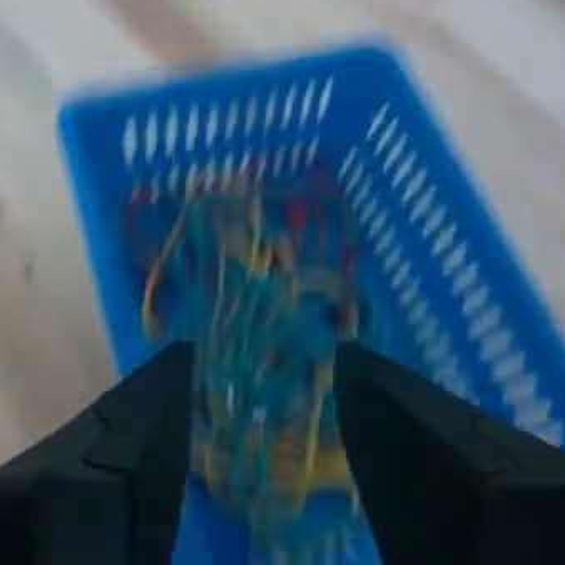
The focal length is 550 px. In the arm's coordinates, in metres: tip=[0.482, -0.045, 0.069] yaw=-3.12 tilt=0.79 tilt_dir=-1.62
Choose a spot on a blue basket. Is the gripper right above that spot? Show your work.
Blue basket: at (321, 111)
Going straight down, the gripper lands at: (231, 415)
Error right in the image ≈ 0.031 m
Error up in the image ≈ 0.104 m
Image right, in the arm's axes = (cos(yaw), sin(yaw)) = (cos(-3.12), sin(-3.12)) = (-1.000, -0.022)
Image up, in the arm's axes = (-sin(yaw), cos(yaw)) = (0.022, -1.000)
Move = error right × image right + error up × image up = 0.031 × (-1.000, -0.022) + 0.104 × (0.022, -1.000) = (-0.029, -0.105) m
Target = tip + move = (0.482, -0.045) + (-0.029, -0.105) = (0.453, -0.150) m
Length of the move = √((-0.029)² + (-0.105)²) = 0.109 m
Lined up (within 0.02 m)? 0.109 ≥ 0.02, so no
